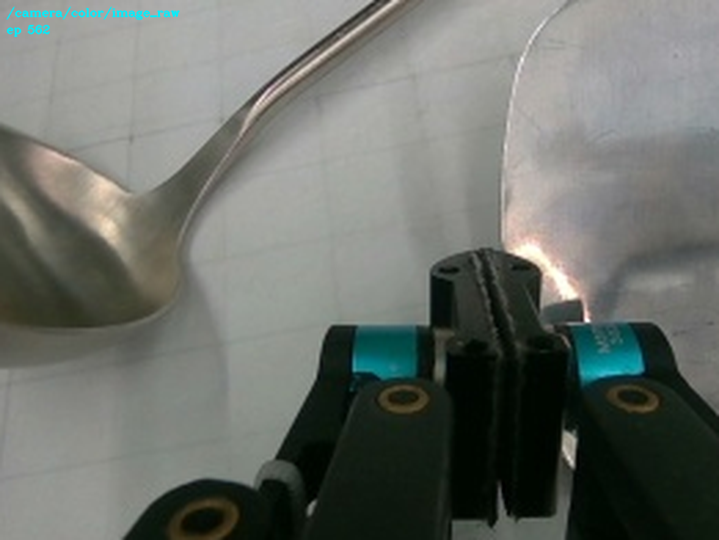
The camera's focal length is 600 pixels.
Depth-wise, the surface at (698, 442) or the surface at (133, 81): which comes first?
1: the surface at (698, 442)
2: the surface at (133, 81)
1
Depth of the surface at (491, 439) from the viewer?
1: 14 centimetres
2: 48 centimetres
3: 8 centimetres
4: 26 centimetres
3
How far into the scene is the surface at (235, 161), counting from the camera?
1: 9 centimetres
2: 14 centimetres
2
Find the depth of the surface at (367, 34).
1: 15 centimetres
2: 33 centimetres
1
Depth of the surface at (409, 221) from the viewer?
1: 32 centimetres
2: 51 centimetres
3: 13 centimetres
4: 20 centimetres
3
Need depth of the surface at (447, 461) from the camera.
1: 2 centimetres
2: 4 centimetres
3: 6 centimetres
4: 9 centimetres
3
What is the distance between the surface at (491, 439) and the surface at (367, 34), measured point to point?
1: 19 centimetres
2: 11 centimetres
2
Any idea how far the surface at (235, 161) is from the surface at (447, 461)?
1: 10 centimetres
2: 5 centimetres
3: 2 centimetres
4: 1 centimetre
1
